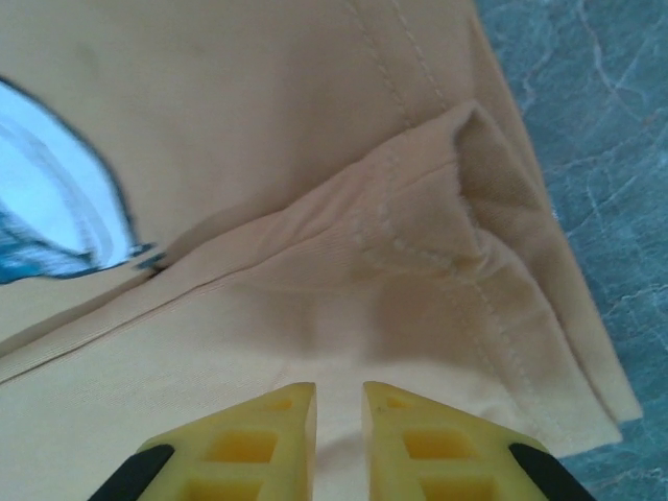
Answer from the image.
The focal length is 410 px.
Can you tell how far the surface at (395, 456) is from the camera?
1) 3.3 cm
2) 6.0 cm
2)
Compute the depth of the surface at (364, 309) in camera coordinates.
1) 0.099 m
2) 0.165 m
1)
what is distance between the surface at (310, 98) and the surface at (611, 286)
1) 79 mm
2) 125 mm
1)
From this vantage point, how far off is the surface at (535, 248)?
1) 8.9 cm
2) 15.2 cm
1)
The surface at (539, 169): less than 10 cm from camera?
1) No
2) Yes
2)
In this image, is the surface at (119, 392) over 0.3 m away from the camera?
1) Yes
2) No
2)
